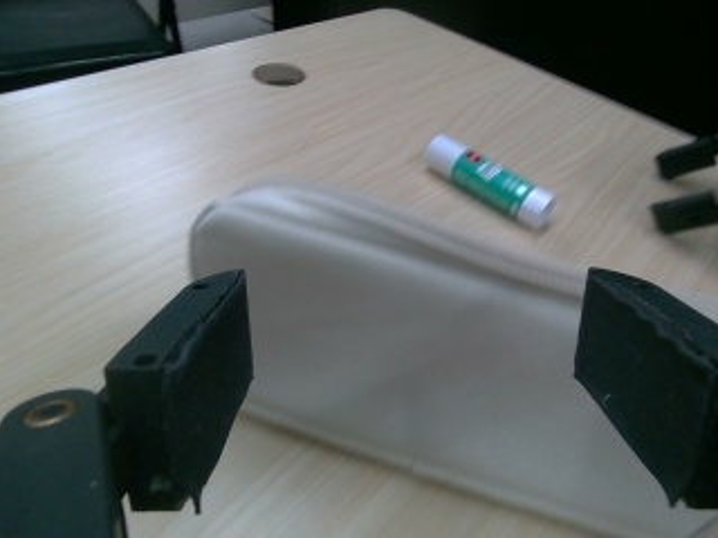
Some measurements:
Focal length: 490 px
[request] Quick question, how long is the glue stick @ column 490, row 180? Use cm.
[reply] roughly 9.8 cm
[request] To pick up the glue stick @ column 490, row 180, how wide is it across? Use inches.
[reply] roughly 1.0 in
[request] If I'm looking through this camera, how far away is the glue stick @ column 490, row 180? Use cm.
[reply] roughly 33.5 cm
